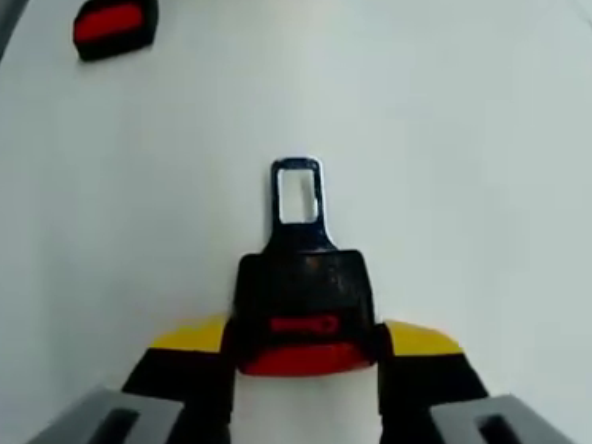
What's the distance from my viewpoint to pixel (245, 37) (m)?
About 0.174 metres.

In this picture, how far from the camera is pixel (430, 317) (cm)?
Maybe 14.0 centimetres.

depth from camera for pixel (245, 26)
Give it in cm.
Its depth is about 17.7 centimetres.

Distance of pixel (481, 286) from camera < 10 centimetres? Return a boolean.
False

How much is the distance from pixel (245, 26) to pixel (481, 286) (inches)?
About 7.7 inches, straight-line.

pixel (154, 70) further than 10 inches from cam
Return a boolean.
False

